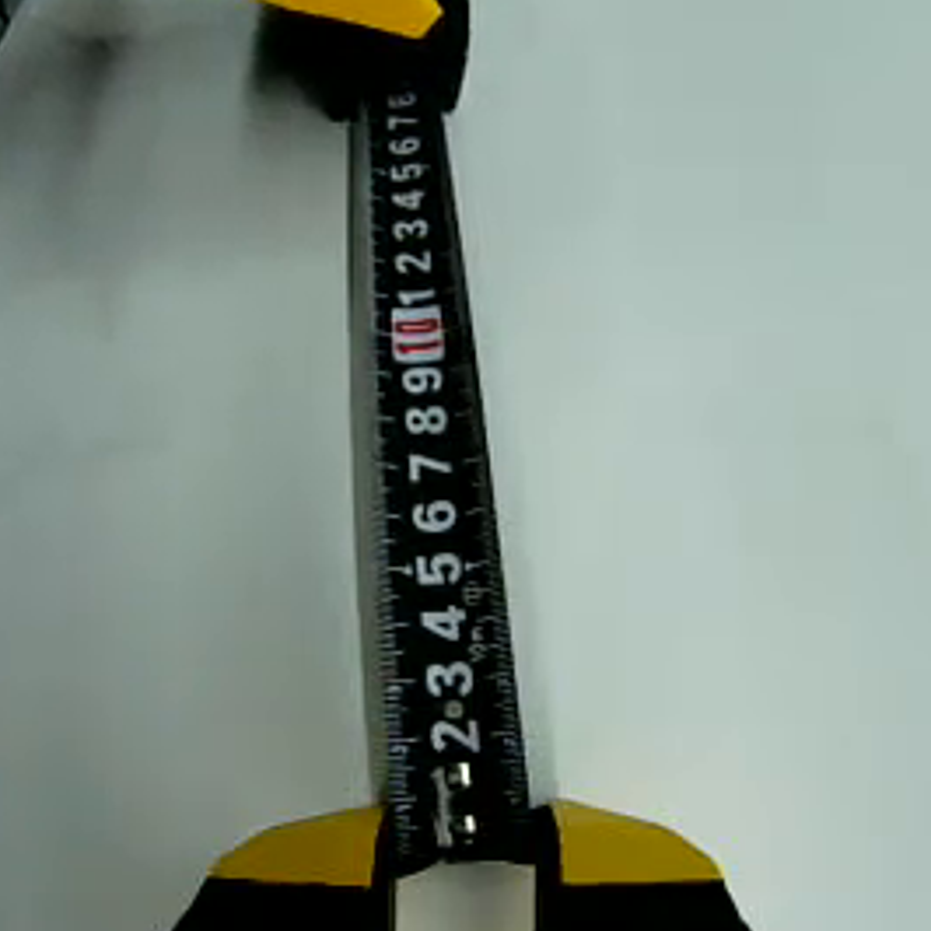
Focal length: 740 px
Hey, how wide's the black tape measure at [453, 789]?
0.020 metres
